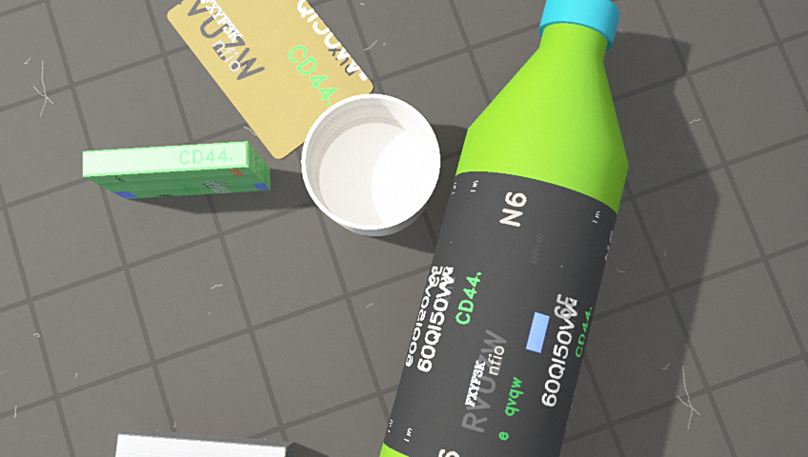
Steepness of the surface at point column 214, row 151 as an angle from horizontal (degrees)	0
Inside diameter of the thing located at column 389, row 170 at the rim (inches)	2.0
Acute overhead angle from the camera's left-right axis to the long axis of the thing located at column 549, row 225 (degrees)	75
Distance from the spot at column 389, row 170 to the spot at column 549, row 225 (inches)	3.5
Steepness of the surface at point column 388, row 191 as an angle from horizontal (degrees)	0
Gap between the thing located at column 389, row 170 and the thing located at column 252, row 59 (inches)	0.3
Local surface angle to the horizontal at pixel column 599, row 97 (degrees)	42
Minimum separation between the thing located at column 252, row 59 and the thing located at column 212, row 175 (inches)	0.2
